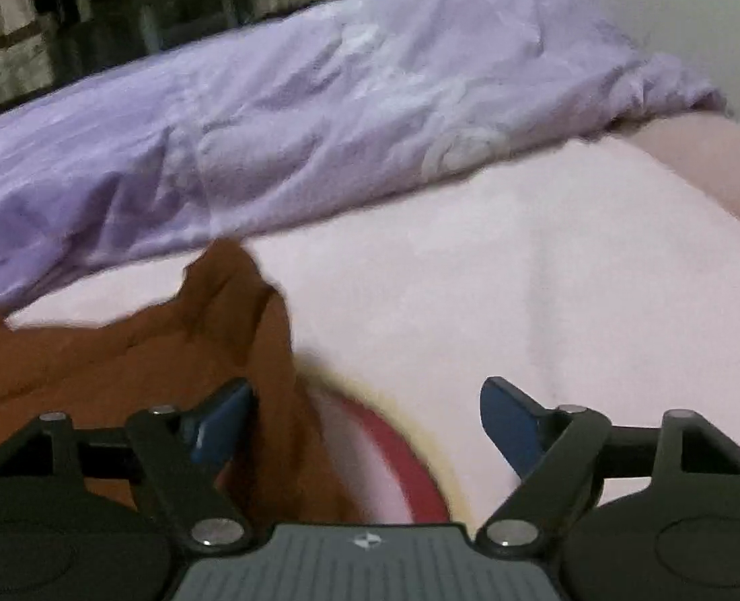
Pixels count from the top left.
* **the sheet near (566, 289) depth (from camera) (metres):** 0.257
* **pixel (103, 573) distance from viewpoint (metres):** 0.046
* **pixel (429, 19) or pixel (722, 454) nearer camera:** pixel (722, 454)
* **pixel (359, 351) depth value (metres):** 0.255
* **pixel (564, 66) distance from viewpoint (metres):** 0.447
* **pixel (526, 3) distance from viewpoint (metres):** 0.573
